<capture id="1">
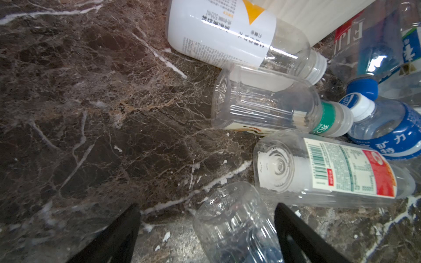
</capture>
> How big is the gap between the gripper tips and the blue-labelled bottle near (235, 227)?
The blue-labelled bottle near (235, 227) lies roughly 9.2 cm from the fingertips.
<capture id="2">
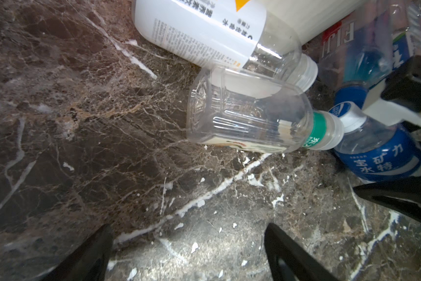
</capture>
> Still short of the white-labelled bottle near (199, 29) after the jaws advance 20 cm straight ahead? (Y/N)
N
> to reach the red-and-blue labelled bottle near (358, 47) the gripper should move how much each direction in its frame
My fingers reach the red-and-blue labelled bottle near (358, 47) once I move 21.1 cm right, 9.0 cm up and 16.1 cm forward.
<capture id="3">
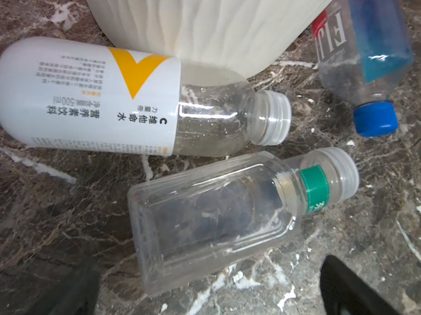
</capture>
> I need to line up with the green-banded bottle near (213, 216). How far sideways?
For the fingers to line up with the green-banded bottle near (213, 216), the hand should shift 0.5 cm right.
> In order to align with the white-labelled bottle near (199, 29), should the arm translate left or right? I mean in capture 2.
With respect to the fingers, the white-labelled bottle near (199, 29) is located on the right.
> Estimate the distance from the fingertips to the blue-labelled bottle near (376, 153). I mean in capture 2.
Distance from the fingertips to the blue-labelled bottle near (376, 153): 23.3 cm.
